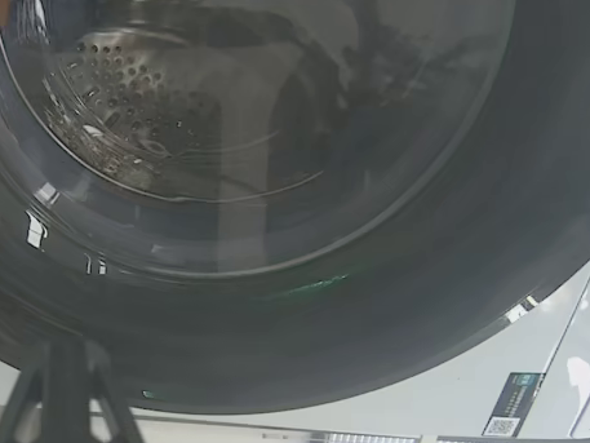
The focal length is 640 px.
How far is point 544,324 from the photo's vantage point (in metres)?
0.43

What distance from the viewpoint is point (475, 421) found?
47.8cm

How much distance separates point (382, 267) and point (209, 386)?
0.12m

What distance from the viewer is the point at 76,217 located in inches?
14.54

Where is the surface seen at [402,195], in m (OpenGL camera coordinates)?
(0.054, 0.013, -0.368)

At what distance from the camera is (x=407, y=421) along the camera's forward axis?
1.542ft

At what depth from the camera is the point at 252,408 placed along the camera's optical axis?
39.8cm

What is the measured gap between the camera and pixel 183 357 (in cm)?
37.9

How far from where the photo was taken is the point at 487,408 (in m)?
0.47

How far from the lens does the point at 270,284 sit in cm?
38.1

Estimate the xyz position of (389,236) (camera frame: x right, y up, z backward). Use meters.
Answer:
(0.048, -0.009, -0.372)

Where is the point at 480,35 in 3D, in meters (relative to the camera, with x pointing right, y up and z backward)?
(0.085, 0.088, -0.344)

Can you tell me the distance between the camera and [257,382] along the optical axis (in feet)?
1.27
